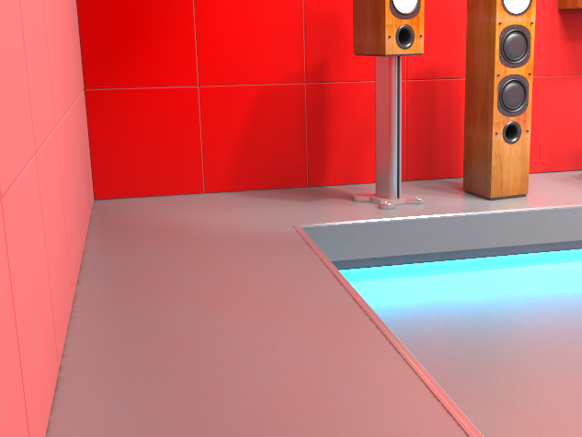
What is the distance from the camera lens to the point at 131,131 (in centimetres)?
377

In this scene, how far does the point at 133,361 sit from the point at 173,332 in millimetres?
191

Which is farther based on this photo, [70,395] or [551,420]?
[551,420]

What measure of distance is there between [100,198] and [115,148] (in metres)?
0.24

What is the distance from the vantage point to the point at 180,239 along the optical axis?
3052 mm

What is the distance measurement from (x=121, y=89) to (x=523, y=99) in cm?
179

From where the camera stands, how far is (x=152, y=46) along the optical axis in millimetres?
3710

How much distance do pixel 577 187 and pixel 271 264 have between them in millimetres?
1840

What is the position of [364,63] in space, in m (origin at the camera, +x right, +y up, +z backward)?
(0.35, 0.74, -3.90)

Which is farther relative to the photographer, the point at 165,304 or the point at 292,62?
the point at 292,62

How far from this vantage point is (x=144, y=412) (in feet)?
5.51

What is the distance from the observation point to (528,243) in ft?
11.1

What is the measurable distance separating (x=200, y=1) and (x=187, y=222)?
1.06 meters

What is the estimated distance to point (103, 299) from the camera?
2400 mm

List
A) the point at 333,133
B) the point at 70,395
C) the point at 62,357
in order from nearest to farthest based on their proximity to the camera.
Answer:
1. the point at 70,395
2. the point at 62,357
3. the point at 333,133

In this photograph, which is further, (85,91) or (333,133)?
(333,133)

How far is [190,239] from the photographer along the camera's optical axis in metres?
3.05

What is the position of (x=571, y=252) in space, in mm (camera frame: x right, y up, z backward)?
(1273, -154, -3618)

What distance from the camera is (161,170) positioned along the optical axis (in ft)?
12.6

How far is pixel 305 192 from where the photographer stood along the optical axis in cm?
385

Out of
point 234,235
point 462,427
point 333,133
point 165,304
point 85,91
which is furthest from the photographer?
point 333,133

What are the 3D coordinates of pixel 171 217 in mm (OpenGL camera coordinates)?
(-491, 3, -3418)

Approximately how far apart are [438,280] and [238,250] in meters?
0.89
